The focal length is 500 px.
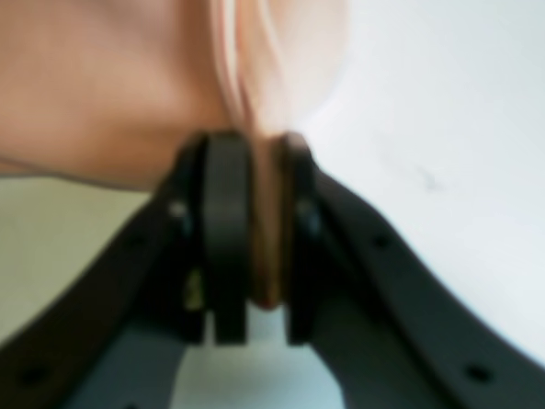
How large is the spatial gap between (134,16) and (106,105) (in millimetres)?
23

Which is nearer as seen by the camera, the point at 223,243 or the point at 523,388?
the point at 523,388

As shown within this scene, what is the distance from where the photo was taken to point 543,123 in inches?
4.87

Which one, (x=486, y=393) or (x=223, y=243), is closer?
(x=486, y=393)

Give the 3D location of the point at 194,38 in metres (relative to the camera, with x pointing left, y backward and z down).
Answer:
(0.019, -0.120, -0.040)

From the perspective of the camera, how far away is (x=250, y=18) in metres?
0.11

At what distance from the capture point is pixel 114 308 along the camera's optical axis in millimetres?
69

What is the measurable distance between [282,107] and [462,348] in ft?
0.23

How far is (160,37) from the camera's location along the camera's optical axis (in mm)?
121

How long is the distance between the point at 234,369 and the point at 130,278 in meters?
0.06

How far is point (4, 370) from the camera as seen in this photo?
59mm

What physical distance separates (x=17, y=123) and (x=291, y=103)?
67mm

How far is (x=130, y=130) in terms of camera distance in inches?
4.80

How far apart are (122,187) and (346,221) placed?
2.36 inches

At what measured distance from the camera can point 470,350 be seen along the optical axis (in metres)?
0.06

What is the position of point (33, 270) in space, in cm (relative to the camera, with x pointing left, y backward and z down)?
(6.3, -13.1, 1.7)

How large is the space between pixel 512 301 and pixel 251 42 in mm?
92

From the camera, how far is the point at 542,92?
0.12 metres

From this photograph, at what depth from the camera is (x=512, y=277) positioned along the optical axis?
0.427 ft

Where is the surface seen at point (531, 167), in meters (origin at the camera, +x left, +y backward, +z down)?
(-0.064, -0.126, -0.009)
